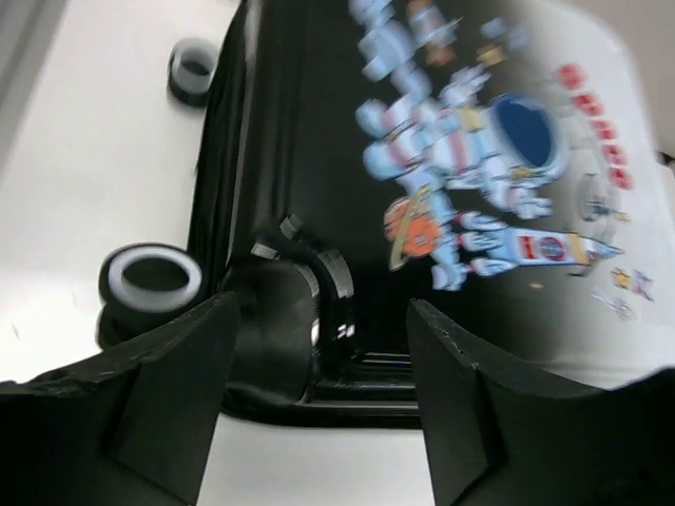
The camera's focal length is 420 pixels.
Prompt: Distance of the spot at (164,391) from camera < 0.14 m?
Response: Yes.

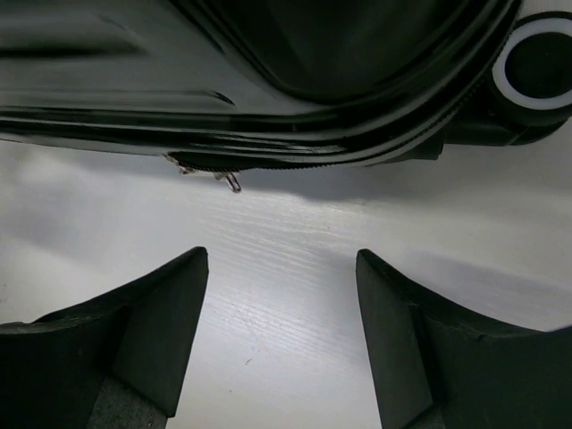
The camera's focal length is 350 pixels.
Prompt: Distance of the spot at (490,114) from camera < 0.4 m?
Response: Yes.

